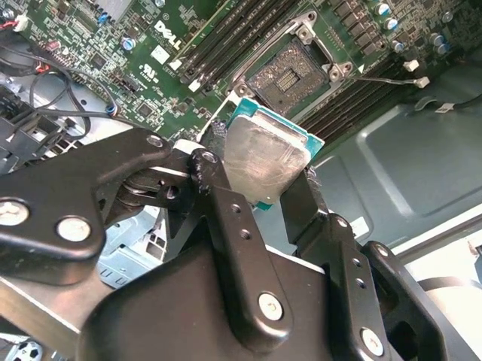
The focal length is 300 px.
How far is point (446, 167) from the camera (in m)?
0.215
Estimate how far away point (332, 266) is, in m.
0.093
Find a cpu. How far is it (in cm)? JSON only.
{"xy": [265, 159], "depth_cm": 14.4}
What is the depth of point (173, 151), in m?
0.114
